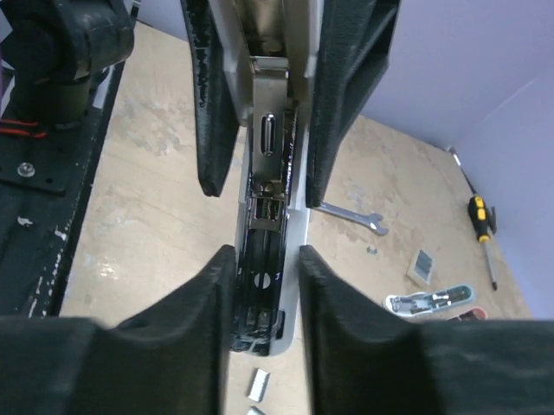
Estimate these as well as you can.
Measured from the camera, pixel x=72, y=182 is 355mm away.
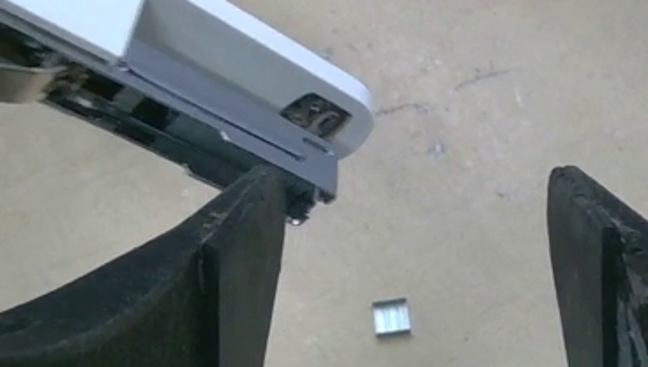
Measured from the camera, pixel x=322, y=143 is 182mm away.
